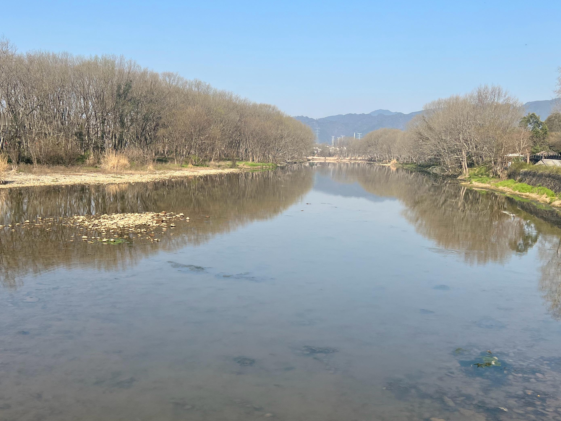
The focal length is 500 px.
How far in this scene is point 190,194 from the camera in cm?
3734

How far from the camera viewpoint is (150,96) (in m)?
74.9

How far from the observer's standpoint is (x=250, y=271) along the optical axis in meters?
14.4

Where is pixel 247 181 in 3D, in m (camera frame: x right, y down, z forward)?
(-3.71, -3.11, 55.38)

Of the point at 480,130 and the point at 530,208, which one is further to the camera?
the point at 480,130

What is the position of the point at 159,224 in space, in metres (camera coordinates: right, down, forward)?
(-5.33, 0.63, 21.81)

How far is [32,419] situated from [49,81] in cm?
6468

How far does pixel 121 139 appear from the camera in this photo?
7344 centimetres

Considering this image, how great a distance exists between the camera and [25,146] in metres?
59.2

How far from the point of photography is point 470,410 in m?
6.86

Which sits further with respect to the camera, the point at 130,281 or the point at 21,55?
the point at 21,55

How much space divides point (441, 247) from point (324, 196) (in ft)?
77.4

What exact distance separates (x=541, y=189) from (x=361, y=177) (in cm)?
3793

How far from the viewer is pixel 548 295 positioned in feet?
43.1

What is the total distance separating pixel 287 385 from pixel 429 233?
1699cm

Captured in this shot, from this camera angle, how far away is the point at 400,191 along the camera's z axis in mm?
49964

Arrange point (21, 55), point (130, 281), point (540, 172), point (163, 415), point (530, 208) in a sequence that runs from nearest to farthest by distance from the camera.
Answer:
point (163, 415) < point (130, 281) < point (530, 208) < point (540, 172) < point (21, 55)

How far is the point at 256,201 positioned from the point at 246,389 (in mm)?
27717

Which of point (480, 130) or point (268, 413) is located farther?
point (480, 130)

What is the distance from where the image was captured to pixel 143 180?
51.1 m

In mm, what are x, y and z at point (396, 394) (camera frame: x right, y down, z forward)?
(1700, 2713, 7228)

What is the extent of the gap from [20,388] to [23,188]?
112ft

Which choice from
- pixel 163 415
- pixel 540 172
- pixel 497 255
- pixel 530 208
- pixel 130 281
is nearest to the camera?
pixel 163 415
